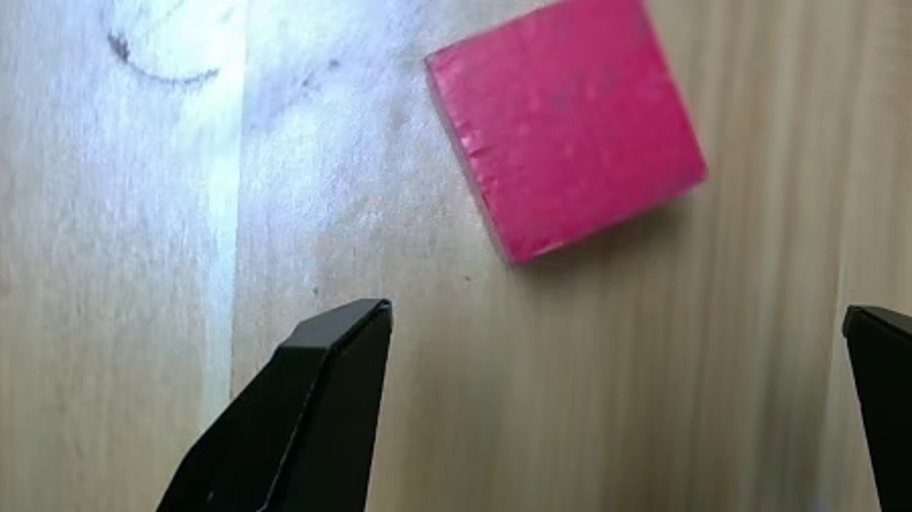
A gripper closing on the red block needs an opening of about 3.9 cm.
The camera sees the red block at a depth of 14.0 cm.
